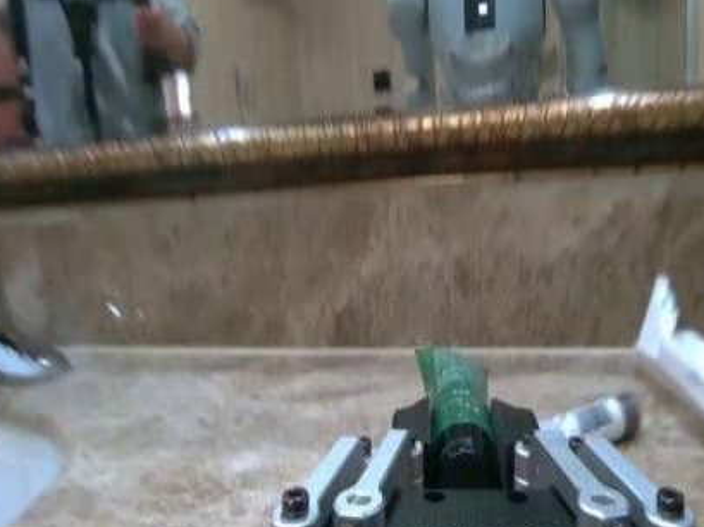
Between the surface at (26, 266) and the surface at (296, 154), which is nearer the lens?
surface at (296, 154)
Report the depth value at the surface at (272, 255). (Unit: cm)
60.6
Range to the surface at (321, 388), in cm?
52.1
Is it the surface at (498, 197) or the surface at (67, 519) that's closer to the camera?
surface at (67, 519)
